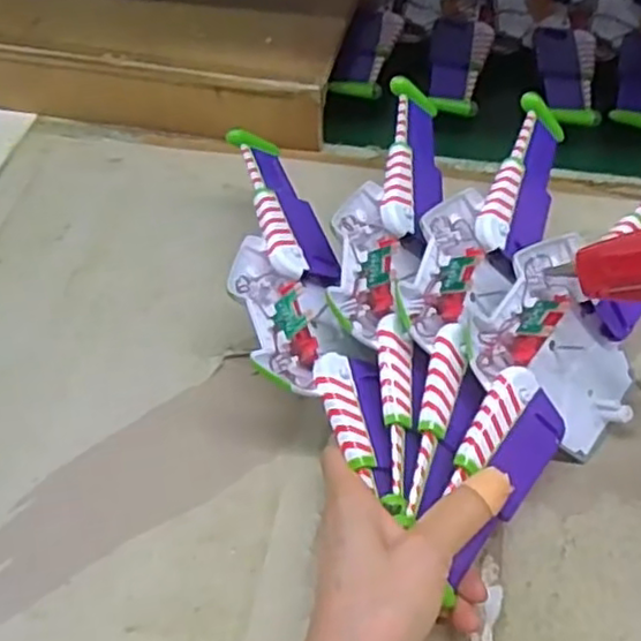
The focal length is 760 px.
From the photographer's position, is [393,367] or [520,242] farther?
[520,242]

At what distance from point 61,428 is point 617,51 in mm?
536

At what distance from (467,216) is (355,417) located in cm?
14.1

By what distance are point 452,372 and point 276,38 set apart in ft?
1.085

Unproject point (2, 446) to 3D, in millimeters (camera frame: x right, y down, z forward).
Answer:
(-185, 74, 442)

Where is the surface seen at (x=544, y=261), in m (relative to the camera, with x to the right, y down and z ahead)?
(0.127, -0.034, 0.425)

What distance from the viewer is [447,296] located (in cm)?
43.0

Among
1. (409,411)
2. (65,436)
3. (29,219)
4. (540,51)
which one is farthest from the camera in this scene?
(540,51)

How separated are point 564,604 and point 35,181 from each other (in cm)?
47.0

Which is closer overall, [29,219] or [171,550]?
[171,550]

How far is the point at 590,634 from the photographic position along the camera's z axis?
373 millimetres

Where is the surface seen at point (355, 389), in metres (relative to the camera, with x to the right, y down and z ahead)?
(0.019, 0.036, 0.403)

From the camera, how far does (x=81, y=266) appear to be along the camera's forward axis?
1.715ft

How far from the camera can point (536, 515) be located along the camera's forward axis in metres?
0.410

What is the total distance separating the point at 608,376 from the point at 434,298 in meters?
0.113

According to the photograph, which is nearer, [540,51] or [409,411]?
[409,411]

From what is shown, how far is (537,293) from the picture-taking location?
427 millimetres

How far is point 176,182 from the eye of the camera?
0.568 m

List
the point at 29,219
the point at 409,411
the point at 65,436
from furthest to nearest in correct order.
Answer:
1. the point at 29,219
2. the point at 65,436
3. the point at 409,411

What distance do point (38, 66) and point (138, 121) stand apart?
8.4 centimetres

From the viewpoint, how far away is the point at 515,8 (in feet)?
2.216

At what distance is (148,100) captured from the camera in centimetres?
59.7

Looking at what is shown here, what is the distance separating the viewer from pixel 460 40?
64.3cm
